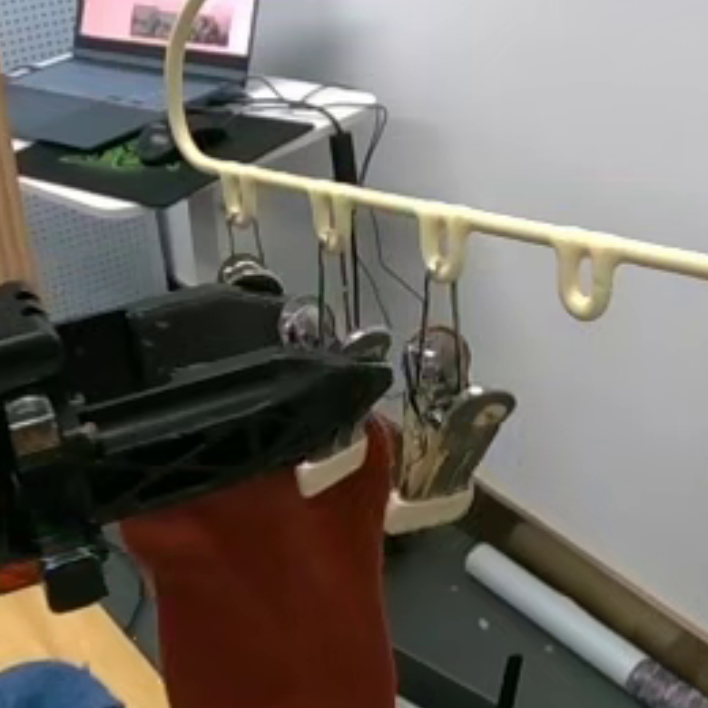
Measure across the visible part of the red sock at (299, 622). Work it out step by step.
Real size ≈ 6.9 cm
Edge pixels: (164, 660), (382, 600)
Size in the image = √((382 - 164)² + (660 - 600)²) = 226 px
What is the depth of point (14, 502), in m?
0.213
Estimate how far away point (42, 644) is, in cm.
46.7
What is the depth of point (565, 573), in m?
1.382
